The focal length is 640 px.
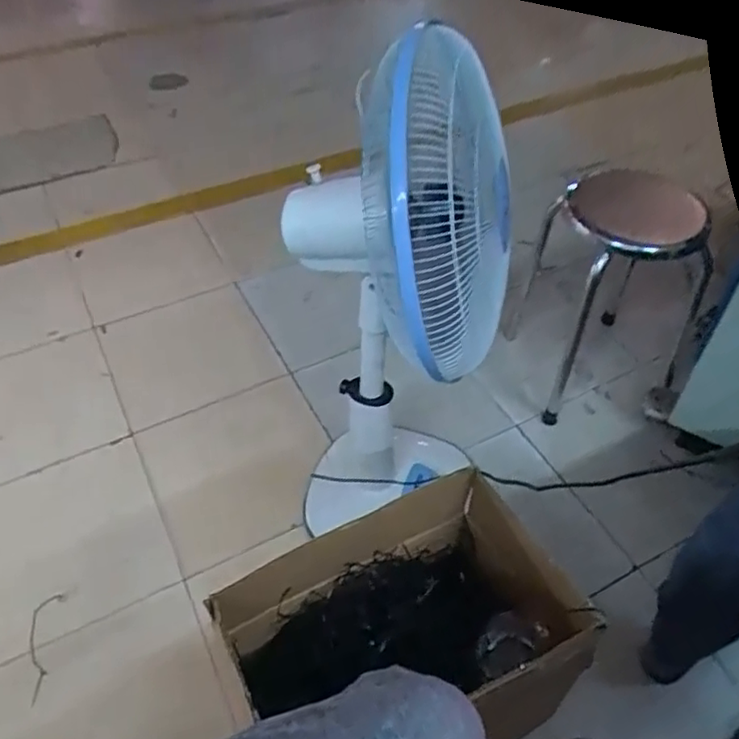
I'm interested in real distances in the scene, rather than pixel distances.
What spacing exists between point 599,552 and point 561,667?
488 millimetres

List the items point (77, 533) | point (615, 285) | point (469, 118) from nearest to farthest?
1. point (469, 118)
2. point (77, 533)
3. point (615, 285)

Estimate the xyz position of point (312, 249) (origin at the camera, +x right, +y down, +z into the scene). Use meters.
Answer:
(-0.075, -0.158, 0.850)

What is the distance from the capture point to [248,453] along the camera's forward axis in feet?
5.003

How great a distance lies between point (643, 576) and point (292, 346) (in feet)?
3.177

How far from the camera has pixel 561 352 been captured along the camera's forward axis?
145.9cm

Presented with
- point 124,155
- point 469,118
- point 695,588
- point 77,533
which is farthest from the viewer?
point 124,155

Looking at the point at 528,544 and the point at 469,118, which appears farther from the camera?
the point at 528,544

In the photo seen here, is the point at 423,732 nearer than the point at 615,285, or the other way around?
the point at 423,732

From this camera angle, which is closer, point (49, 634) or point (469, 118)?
point (469, 118)

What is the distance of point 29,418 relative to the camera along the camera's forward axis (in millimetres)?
1626

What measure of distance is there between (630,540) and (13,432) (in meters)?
1.463

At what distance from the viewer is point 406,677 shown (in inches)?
17.84

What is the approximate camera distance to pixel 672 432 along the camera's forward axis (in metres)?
1.478

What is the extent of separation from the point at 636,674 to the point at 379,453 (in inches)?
22.99

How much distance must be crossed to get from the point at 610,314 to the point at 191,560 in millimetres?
1144

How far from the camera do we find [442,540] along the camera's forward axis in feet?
3.679

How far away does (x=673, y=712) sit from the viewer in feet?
3.584

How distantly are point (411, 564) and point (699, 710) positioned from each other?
55.8 cm

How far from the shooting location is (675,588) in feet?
3.196

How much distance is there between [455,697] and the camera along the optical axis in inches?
17.30

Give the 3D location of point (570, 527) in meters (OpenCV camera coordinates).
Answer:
(0.410, 0.321, 1.310)

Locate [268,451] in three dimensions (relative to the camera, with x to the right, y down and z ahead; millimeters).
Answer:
(-241, 195, 1533)
